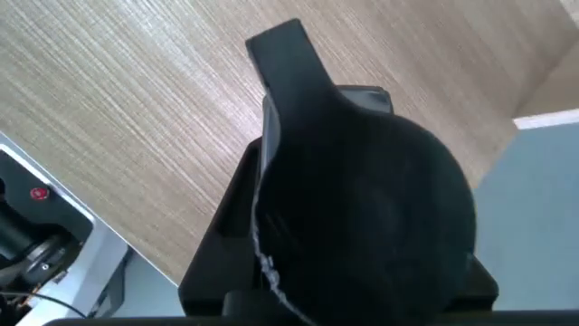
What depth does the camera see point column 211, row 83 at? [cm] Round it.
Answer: 24cm
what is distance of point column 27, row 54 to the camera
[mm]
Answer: 206mm
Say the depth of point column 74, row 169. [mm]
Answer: 212mm
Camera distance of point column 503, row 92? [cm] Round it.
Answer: 30cm
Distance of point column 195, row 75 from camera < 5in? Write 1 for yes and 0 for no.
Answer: 0
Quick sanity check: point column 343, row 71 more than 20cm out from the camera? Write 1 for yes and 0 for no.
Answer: 1
